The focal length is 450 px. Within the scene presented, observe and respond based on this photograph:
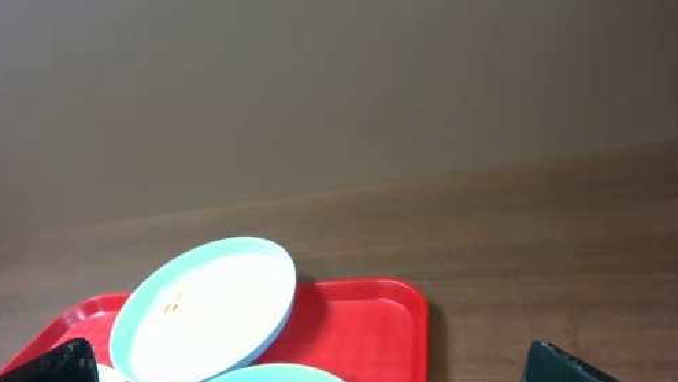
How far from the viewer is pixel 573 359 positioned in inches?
3.28

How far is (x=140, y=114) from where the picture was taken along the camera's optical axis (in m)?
0.651

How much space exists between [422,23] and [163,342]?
17.47 inches

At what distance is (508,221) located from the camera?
471 mm

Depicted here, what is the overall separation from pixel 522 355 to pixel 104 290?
18.95 inches

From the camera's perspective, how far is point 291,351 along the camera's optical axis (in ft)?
1.209

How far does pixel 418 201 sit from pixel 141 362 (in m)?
0.352

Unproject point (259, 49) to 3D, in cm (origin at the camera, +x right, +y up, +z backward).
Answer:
(-10.4, 18.3, -57.5)

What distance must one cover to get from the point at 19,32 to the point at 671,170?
860 millimetres

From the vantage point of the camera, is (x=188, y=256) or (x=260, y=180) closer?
(x=188, y=256)

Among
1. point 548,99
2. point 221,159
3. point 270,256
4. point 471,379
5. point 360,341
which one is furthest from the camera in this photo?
point 221,159

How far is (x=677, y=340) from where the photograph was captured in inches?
11.85

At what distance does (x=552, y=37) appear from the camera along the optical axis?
508 mm

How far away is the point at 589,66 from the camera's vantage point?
1.685ft

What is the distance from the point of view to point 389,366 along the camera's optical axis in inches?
13.09

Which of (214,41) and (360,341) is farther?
(214,41)

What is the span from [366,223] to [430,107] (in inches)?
6.63

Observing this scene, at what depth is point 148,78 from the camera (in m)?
0.622

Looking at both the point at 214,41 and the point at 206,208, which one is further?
the point at 206,208

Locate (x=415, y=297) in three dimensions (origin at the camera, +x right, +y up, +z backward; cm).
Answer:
(6.4, -9.1, -38.0)

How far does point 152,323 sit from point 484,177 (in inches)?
16.64

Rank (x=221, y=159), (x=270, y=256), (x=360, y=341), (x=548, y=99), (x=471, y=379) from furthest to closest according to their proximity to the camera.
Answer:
(x=221, y=159) → (x=548, y=99) → (x=270, y=256) → (x=360, y=341) → (x=471, y=379)

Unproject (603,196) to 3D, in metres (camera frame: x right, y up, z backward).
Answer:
(0.270, -0.006, -0.472)
